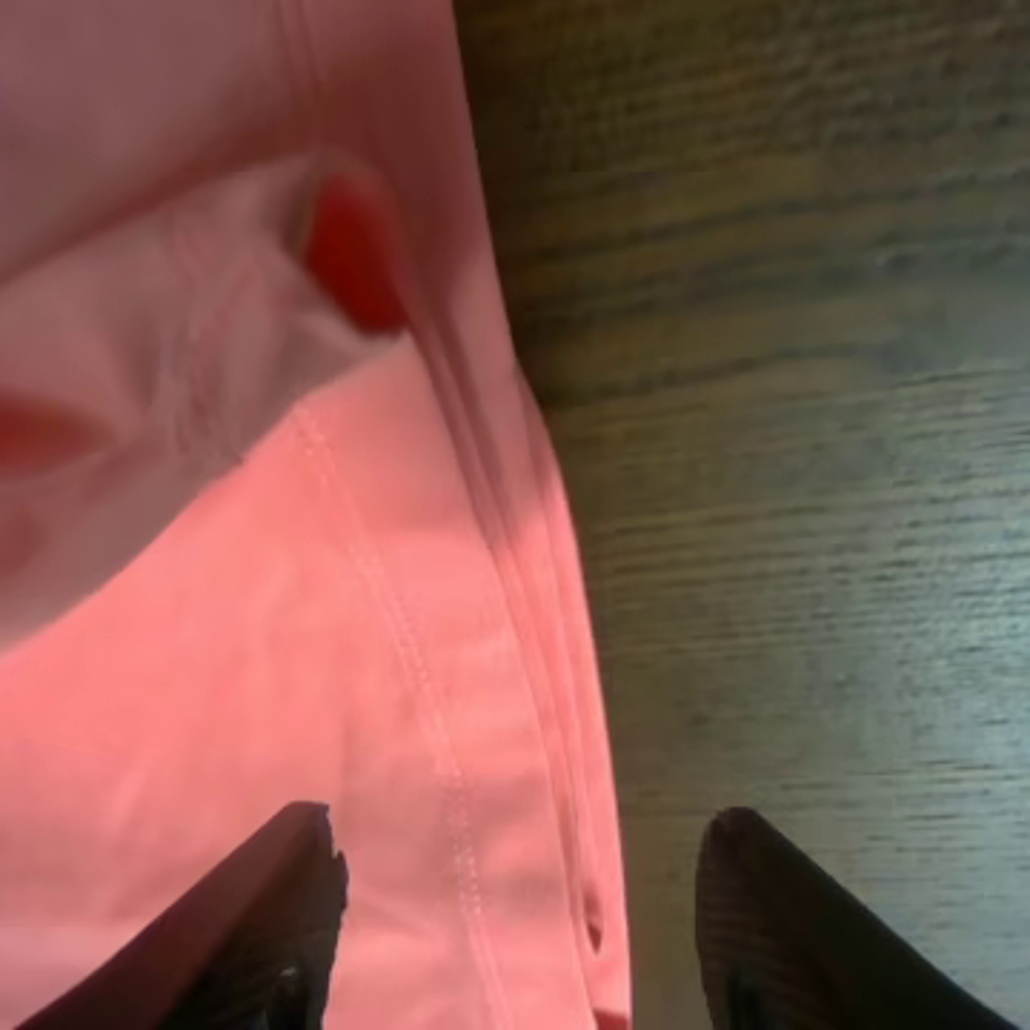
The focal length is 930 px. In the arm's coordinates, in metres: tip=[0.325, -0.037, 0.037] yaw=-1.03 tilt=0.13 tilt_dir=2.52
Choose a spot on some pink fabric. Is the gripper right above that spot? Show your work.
Pink fabric: at (95, 573)
Where the gripper would land: (554, 600)
Error right in the picture ≈ -0.070 m
Error up in the picture ≈ 0.001 m
Picture right, in the arm's axes = (cos(yaw), sin(yaw)) = (cos(-1.03), sin(-1.03)) = (0.515, -0.857)
Picture up, in the arm's axes = (-sin(yaw), cos(yaw)) = (0.857, 0.515)
Move = error right × picture right + error up × picture up = -0.070 × (0.515, -0.857) + 0.001 × (0.857, 0.515) = (-0.035, 0.061) m
Goal = tip + move = (0.325, -0.037) + (-0.035, 0.061) = (0.290, 0.024) m
Distance to move = √((-0.035)² + 0.061²) = 0.070 m
Lined up (within 0.02 m)? 0.070 ≥ 0.02, so no
